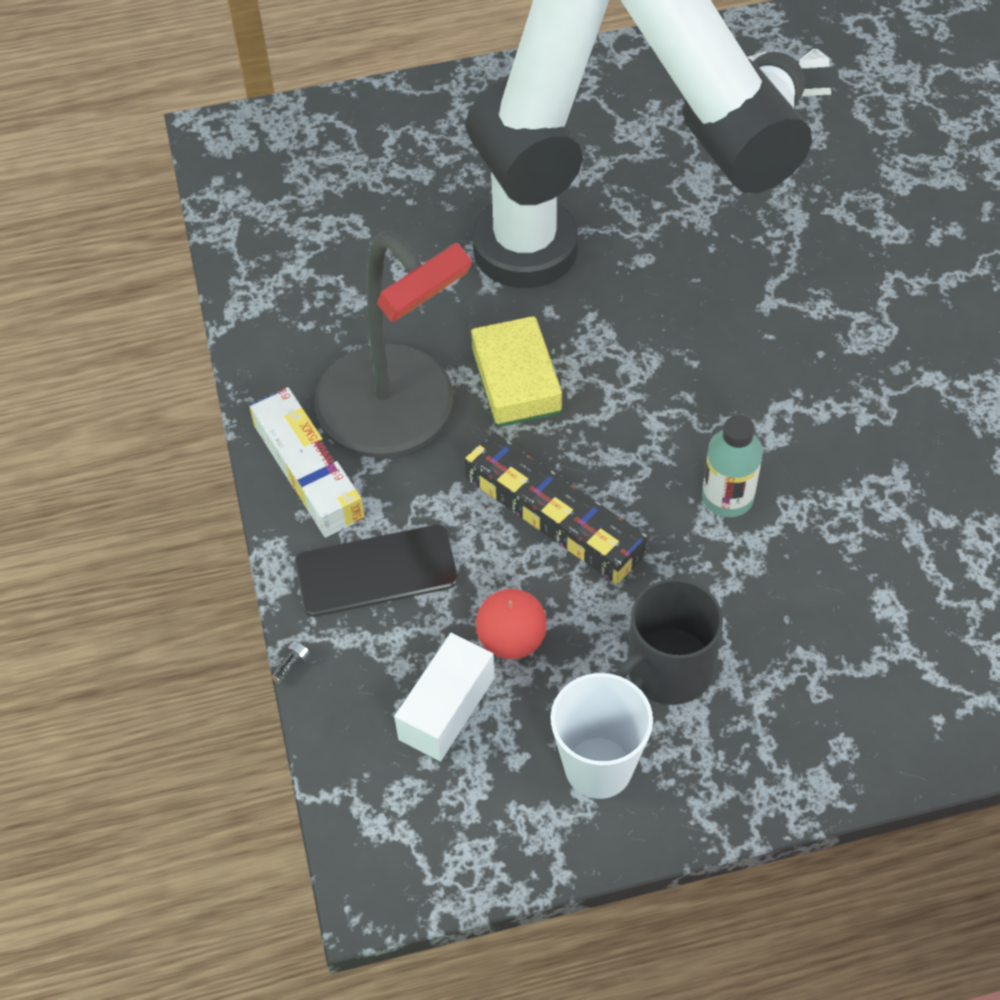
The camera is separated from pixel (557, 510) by 5.2 ft.
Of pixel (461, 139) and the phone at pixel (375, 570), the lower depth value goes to the phone at pixel (375, 570).
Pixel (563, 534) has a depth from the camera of 5.2 ft.
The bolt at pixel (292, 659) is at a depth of 5.0 ft.
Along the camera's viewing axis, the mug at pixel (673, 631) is 5.1 ft out.
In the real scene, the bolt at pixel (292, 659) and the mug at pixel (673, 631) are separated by 1.2 ft, point to point.
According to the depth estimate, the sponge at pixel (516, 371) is 5.6 ft from the camera.
